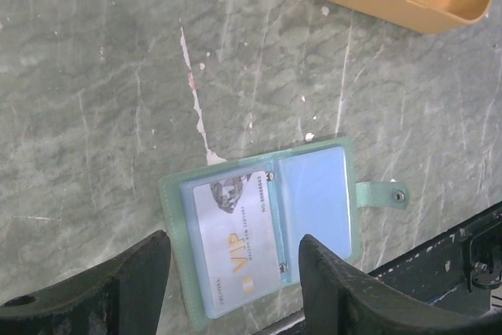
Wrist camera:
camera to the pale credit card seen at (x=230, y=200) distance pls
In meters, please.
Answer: 0.227 meters
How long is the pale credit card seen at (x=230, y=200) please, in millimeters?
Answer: 87 millimeters
